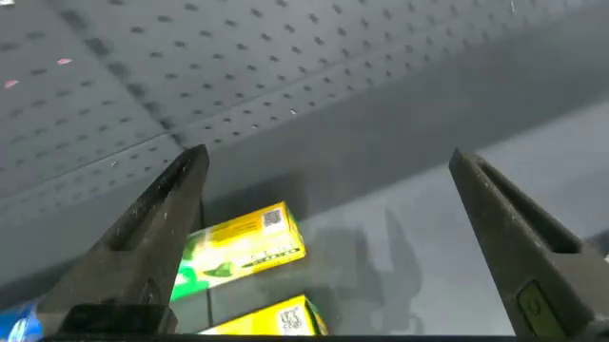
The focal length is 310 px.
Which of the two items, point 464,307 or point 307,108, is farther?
point 307,108

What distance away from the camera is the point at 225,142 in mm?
316

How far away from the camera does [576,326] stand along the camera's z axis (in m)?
0.065

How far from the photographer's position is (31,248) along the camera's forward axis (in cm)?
28.1

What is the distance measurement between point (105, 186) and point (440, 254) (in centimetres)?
31.2

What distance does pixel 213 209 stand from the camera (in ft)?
0.901

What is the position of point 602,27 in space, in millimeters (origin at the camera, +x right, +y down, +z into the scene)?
(315, -156, 323)

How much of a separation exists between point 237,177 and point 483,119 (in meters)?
0.233

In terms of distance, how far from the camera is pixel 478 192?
0.104m

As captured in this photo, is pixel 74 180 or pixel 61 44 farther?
pixel 74 180

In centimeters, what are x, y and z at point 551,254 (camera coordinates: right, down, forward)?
(6.1, 1.9, 7.5)

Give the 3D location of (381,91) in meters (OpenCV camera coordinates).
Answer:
(0.082, -0.087, 0.323)

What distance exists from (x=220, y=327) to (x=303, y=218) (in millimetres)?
102

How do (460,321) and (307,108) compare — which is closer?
(460,321)

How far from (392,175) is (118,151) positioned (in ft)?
0.841

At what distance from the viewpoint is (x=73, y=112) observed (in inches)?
10.22

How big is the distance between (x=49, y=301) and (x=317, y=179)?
222 millimetres

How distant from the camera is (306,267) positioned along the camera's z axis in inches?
9.20

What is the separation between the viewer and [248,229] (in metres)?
0.210

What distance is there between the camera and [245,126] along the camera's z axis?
1.040 feet

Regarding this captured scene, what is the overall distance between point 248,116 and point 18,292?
248 mm
